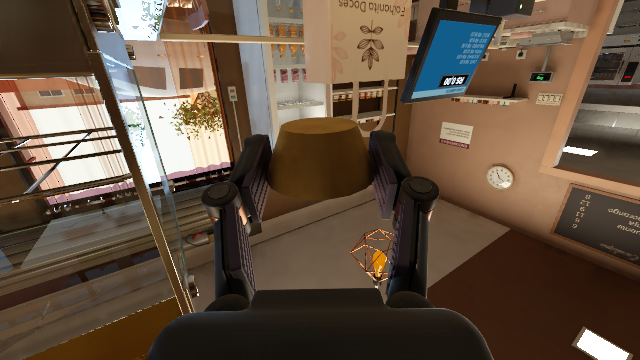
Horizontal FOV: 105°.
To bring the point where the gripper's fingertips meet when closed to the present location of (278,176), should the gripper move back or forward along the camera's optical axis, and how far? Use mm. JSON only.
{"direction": "back", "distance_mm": 22}

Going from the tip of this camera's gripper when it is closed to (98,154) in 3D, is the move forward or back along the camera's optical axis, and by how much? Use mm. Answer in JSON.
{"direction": "forward", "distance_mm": 127}

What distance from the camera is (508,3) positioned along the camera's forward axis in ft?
2.882

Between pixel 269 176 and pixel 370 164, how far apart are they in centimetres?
5.0

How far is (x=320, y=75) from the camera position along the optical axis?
0.613 meters

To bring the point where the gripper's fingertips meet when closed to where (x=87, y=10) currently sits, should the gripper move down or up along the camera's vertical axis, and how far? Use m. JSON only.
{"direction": "up", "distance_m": 0.080}

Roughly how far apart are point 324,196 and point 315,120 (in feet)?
0.161

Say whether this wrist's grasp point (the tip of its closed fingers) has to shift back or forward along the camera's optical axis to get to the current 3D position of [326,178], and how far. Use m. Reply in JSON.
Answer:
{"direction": "back", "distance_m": 0.031}

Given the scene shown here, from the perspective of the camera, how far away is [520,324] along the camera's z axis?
192.7 cm

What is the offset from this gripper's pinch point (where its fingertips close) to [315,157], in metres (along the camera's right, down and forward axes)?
(-0.002, 0.000, -0.030)

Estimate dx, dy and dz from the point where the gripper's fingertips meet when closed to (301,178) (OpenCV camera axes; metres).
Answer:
(-0.008, 0.009, -0.029)

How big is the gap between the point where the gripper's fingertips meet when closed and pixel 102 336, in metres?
0.254

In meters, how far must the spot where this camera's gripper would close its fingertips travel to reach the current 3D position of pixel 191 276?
0.185

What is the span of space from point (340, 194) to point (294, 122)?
0.162 ft

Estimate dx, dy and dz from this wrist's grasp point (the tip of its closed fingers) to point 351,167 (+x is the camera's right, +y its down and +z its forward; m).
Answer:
(0.014, 0.004, -0.026)

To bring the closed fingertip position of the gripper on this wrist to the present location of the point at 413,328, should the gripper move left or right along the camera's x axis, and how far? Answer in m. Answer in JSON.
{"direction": "right", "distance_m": 0.019}

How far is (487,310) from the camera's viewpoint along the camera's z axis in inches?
80.53

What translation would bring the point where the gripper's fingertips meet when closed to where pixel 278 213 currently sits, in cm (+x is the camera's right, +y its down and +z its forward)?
(-52.3, 43.1, 298.9)

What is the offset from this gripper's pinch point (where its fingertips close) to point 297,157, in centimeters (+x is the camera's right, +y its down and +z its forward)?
(-1.0, 0.0, -2.8)

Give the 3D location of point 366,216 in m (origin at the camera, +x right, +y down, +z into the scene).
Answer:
(0.640, 0.502, 3.415)
